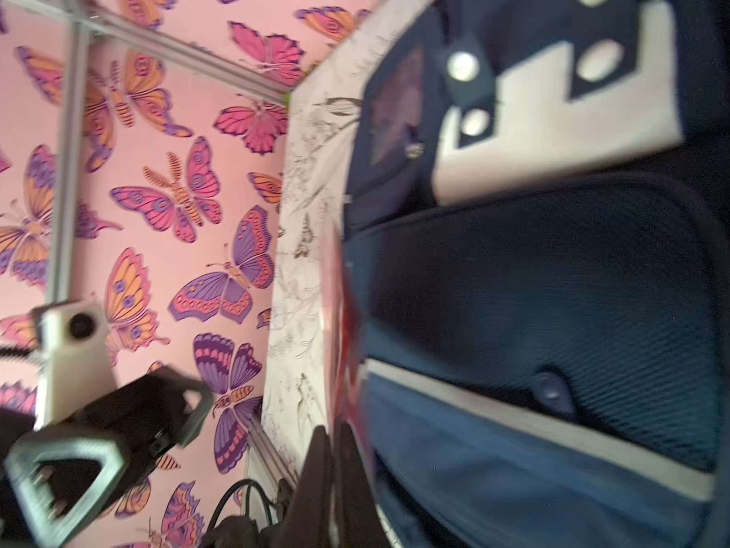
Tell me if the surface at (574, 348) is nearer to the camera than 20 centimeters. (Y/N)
Y
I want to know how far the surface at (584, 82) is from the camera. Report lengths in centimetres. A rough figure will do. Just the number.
16
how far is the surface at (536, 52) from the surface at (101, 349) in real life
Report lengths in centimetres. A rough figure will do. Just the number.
35
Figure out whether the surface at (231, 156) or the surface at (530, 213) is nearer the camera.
surface at (530, 213)
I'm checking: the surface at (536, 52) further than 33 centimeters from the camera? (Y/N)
N
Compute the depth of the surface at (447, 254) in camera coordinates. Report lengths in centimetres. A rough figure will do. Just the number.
20
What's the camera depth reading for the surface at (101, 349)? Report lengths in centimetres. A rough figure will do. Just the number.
23
